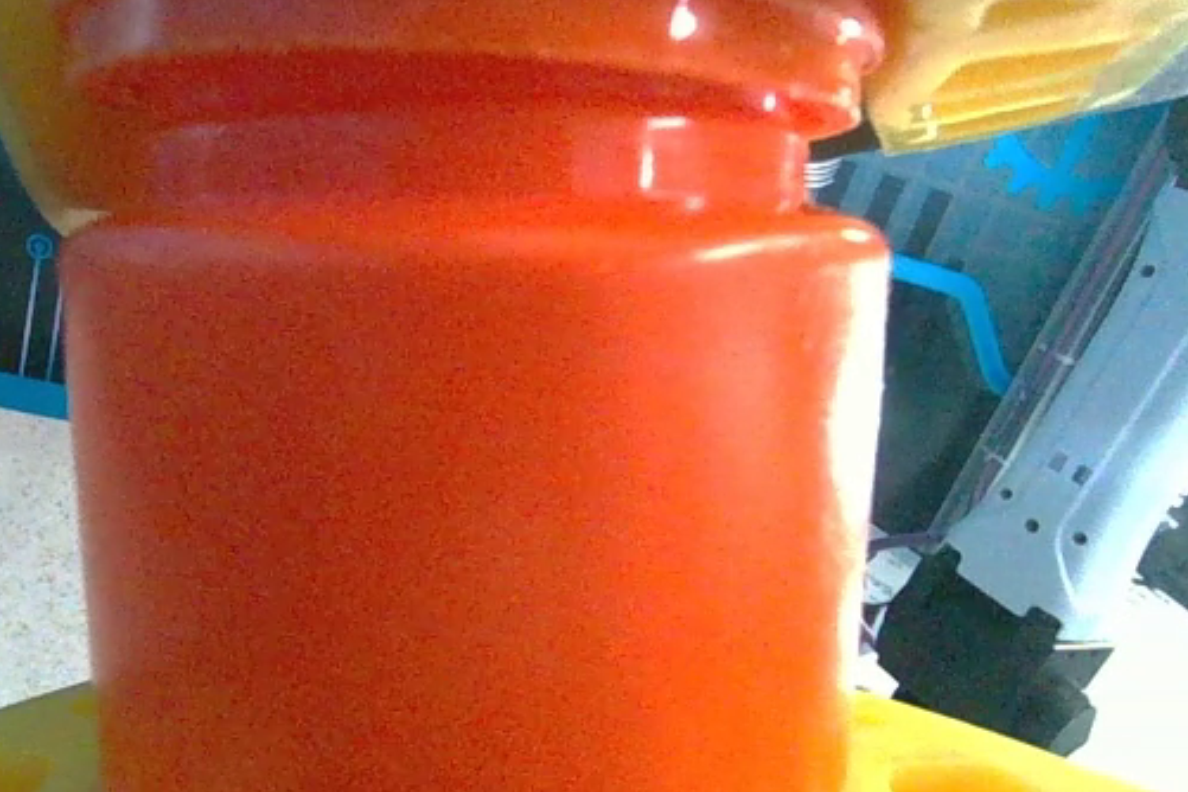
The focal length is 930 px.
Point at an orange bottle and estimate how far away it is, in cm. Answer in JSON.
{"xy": [475, 335], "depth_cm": 4.5}
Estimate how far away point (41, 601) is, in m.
0.446
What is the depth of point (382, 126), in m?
0.048
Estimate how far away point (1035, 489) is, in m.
0.402
